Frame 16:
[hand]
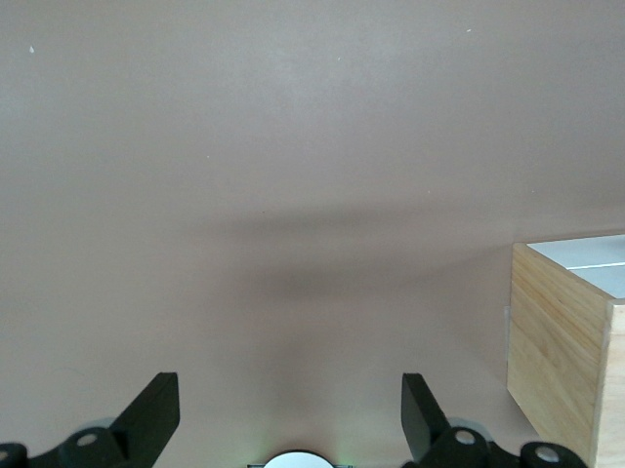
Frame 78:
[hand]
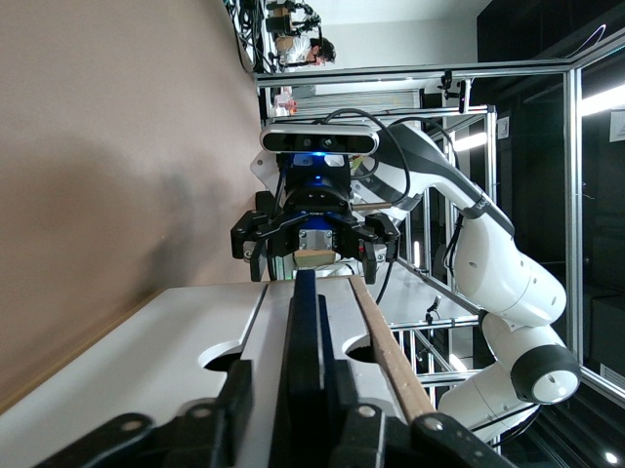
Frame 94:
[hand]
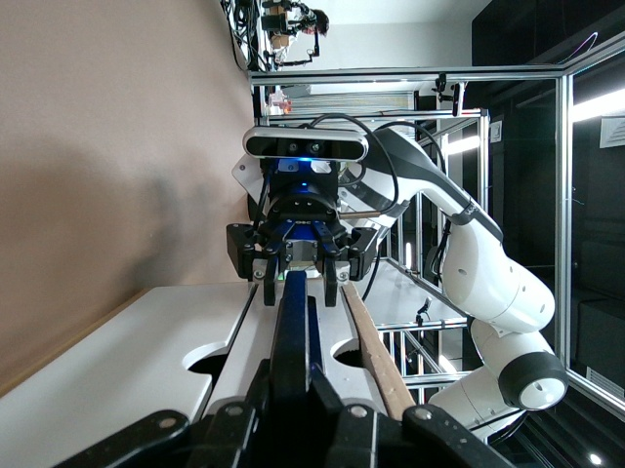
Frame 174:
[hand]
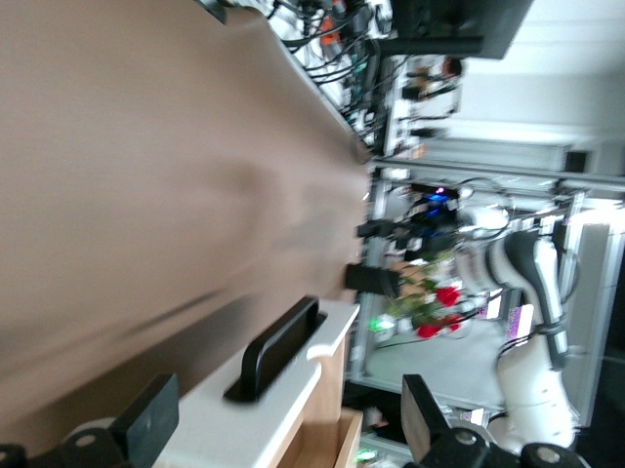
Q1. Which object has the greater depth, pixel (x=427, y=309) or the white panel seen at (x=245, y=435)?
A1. pixel (x=427, y=309)

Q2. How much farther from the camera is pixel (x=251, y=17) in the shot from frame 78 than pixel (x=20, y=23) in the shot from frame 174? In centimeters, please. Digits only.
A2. 91.5

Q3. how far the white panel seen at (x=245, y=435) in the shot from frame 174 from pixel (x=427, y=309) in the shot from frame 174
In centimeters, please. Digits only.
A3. 102.9

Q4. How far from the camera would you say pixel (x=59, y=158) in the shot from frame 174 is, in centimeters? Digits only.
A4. 26.9

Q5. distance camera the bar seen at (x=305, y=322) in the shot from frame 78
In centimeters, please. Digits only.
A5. 18.3

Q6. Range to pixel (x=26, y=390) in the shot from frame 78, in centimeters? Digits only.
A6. 20.3

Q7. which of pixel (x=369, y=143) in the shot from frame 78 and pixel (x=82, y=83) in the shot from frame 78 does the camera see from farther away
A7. pixel (x=369, y=143) in the shot from frame 78

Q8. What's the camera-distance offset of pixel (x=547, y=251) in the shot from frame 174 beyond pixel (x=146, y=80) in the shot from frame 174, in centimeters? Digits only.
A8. 33.9

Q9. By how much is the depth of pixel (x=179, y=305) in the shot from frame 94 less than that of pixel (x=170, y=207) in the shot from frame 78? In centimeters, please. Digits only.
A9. 12.7

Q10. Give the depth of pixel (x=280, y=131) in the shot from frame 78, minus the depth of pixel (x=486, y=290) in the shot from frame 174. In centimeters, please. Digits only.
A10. -45.7

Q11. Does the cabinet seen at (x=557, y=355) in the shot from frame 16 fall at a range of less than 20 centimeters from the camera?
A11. No

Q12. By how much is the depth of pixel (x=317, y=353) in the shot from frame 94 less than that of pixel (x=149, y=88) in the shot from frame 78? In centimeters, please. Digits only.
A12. 20.2

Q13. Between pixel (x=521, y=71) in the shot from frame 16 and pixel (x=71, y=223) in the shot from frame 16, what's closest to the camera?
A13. pixel (x=521, y=71) in the shot from frame 16

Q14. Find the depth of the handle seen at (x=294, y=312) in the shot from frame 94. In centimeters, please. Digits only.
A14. 18.5

